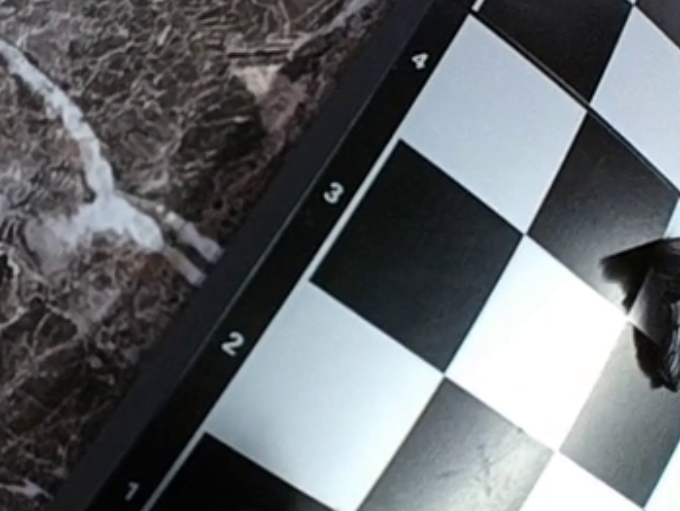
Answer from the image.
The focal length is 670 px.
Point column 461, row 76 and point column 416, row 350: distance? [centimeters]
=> roughly 5.3 cm
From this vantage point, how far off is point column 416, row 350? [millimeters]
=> roughly 121 mm
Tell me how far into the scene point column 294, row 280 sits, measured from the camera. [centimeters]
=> roughly 11.6 cm
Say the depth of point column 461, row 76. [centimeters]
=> roughly 12.6 cm
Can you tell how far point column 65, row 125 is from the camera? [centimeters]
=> roughly 12.1 cm
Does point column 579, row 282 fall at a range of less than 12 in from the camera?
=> yes
